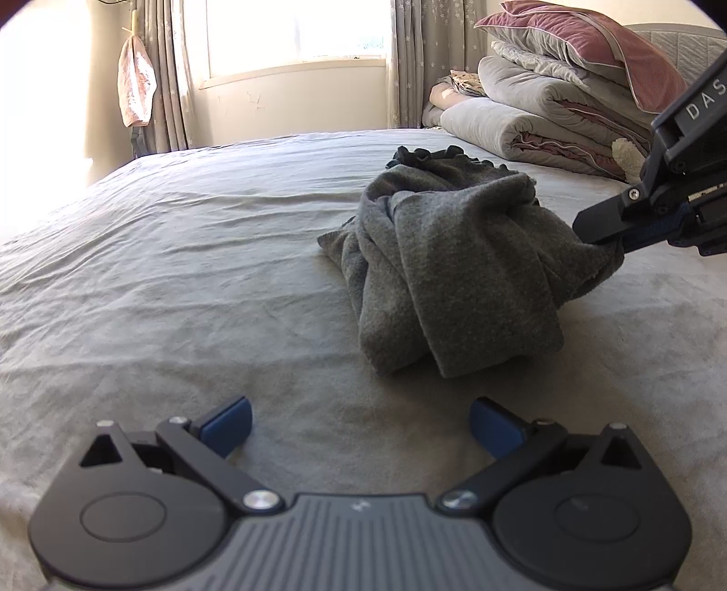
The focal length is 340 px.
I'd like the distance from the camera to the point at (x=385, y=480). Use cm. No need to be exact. 12 centimeters
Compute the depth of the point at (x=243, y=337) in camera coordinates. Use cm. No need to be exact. 19 centimeters
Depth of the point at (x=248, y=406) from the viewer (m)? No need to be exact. 0.13 meters
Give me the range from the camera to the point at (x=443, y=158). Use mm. 256 millimeters
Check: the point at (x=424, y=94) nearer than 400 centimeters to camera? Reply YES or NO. YES
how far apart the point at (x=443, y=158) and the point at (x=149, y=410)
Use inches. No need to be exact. 11 inches
